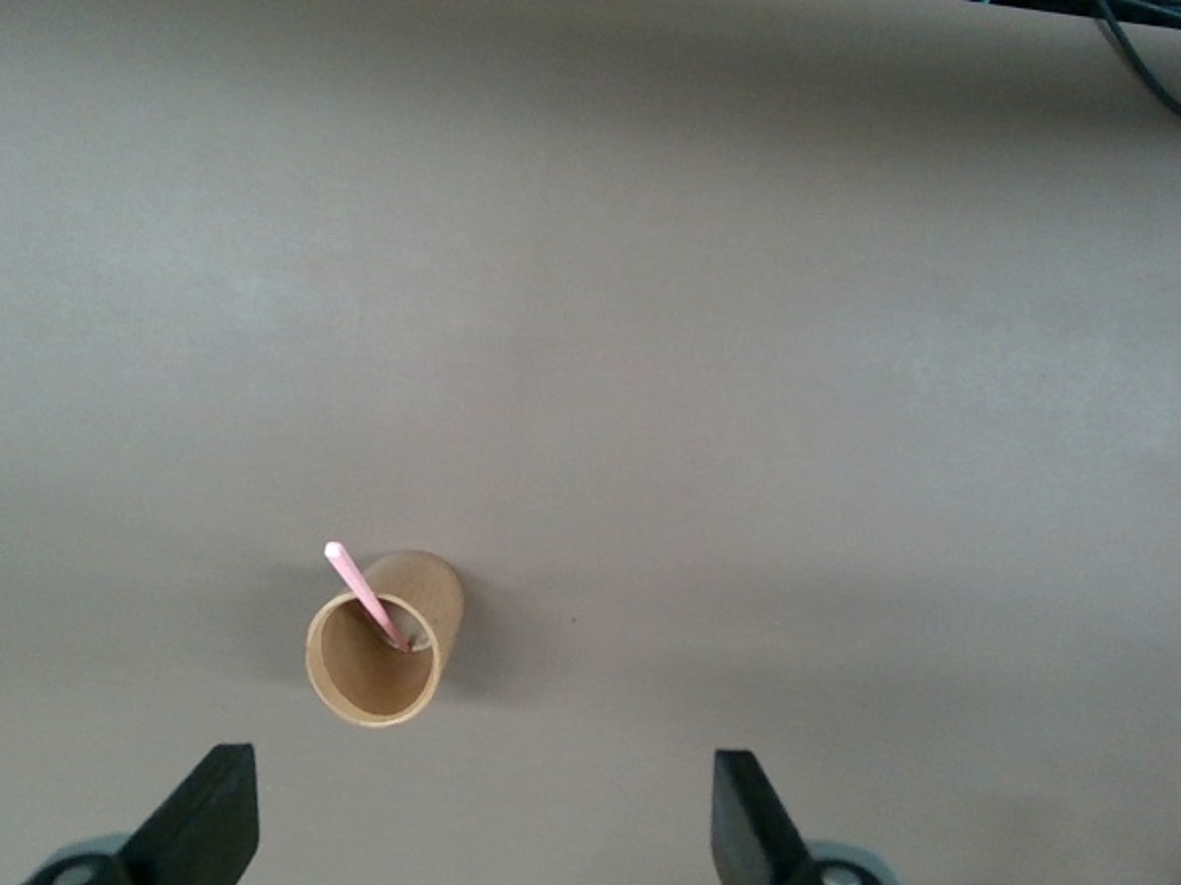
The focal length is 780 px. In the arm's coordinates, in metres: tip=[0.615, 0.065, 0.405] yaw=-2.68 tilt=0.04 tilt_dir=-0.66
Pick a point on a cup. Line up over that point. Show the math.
Cup: pixel (374, 683)
Spot straight below the gripper: (533, 524)
Gap right in the picture ≈ -0.098 m
Gap up in the picture ≈ -0.090 m
Picture right, in the arm's axes = (cos(yaw), sin(yaw)) = (cos(-2.68), sin(-2.68)) = (-0.895, -0.445)
Picture up, in the arm's axes = (-sin(yaw), cos(yaw)) = (0.445, -0.895)
Move = gap right × picture right + gap up × picture up = -0.098 × (-0.895, -0.445) + (-0.090) × (0.445, -0.895) = (0.048, 0.124) m
Target = tip + move = (0.615, 0.065) + (0.048, 0.124) = (0.663, 0.189) m
Distance to move = √(0.048² + 0.124²) = 0.133 m
Lined up already (within 0.02 m)? 0.133 ≥ 0.02, so no
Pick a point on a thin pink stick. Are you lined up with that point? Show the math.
Thin pink stick: pixel (334, 550)
Spot straight below the gripper: (533, 524)
Gap right in the picture ≈ -0.098 m
Gap up in the picture ≈ 0.007 m, after correcting for the viewing angle (in raw pixels, the point is below the landing spot)
Picture right, in the arm's axes = (cos(yaw), sin(yaw)) = (cos(-2.68), sin(-2.68)) = (-0.895, -0.445)
Picture up, in the arm's axes = (-sin(yaw), cos(yaw)) = (0.445, -0.895)
Move = gap right × picture right + gap up × picture up = -0.098 × (-0.895, -0.445) + 0.007 × (0.445, -0.895) = (0.091, 0.037) m
Target = tip + move = (0.615, 0.065) + (0.091, 0.037) = (0.706, 0.102) m
Distance to move = √(0.091² + 0.037²) = 0.098 m
Lined up (within 0.02 m)? 0.098 ≥ 0.02, so no
